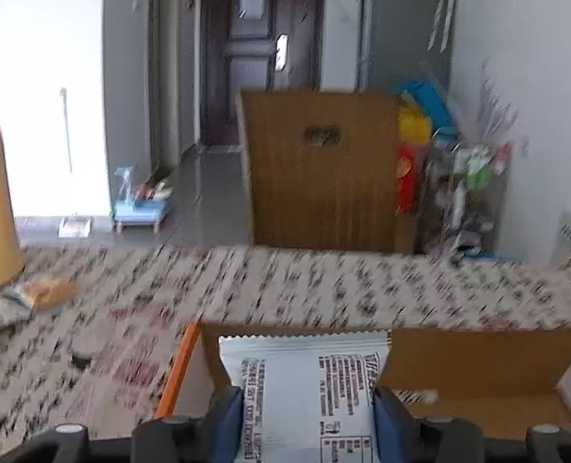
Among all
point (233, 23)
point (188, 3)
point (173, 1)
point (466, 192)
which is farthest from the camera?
point (233, 23)

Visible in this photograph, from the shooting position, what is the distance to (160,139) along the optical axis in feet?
12.123

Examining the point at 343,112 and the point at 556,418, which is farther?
the point at 343,112

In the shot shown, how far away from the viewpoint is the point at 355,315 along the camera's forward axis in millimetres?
492

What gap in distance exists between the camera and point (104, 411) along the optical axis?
0.344 metres

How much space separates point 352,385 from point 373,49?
2.937 meters

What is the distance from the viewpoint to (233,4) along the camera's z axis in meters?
4.280

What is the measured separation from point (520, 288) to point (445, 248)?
5.015 feet

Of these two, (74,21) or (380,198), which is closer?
(380,198)

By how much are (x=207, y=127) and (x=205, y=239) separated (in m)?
2.272

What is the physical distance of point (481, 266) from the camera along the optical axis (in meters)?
0.613

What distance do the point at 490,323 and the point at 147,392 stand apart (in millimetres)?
347

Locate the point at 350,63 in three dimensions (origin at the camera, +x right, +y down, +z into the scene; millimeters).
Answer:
(590, -1589, 4392)

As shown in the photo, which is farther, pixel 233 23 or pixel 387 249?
pixel 233 23

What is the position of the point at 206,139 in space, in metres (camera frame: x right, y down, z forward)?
(-0.751, -0.879, 4.556)

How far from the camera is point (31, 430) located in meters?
0.314

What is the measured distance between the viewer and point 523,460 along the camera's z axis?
0.279 ft

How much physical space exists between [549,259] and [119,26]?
2.544 meters

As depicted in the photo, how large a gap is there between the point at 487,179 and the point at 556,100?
0.462 m

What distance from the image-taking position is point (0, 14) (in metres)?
2.277

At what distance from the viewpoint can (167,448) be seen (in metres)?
0.085

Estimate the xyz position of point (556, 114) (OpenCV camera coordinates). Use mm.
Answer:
(929, -427, 1478)

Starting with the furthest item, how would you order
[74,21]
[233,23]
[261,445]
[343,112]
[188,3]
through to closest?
[233,23]
[188,3]
[74,21]
[343,112]
[261,445]
